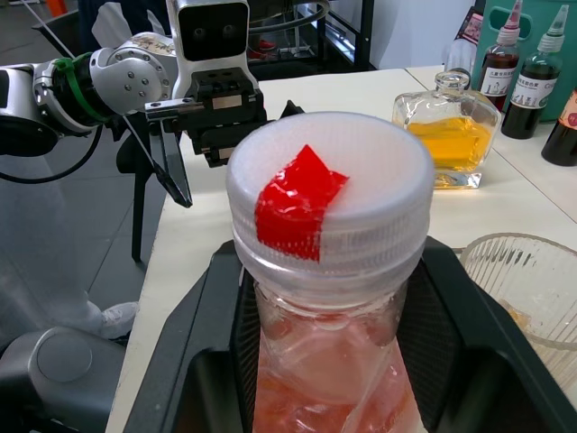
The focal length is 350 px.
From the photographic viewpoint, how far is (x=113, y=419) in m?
0.215

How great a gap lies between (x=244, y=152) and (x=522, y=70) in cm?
47.3

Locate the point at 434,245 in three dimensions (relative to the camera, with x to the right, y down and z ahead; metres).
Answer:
(0.030, 0.007, 0.073)

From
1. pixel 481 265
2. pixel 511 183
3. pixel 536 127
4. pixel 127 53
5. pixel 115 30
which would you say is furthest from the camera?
pixel 115 30

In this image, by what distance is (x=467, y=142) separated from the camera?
1.124ft

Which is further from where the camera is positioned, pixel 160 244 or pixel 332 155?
pixel 160 244

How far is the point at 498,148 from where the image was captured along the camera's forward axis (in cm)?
43.4

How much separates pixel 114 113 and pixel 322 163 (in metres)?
0.321

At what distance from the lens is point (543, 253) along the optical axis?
188mm

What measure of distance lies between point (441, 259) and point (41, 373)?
1.385 ft

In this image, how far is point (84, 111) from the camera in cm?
31.6

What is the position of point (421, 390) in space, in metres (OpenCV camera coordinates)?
(0.026, 0.035, 0.068)

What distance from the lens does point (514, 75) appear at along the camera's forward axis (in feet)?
1.422

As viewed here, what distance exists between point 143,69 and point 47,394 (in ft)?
1.070

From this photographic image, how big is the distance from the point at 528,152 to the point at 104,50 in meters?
0.470

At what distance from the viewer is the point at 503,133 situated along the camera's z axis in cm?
45.6

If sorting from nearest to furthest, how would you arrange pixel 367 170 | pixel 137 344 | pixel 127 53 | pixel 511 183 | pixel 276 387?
pixel 367 170, pixel 276 387, pixel 137 344, pixel 127 53, pixel 511 183

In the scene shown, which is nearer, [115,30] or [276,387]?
[276,387]

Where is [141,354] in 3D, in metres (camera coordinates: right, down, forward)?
(-0.104, 0.099, 0.247)

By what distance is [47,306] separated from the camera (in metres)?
0.817

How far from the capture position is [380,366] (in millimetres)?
85

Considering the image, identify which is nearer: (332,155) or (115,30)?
(332,155)

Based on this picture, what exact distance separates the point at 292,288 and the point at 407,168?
0.093 feet
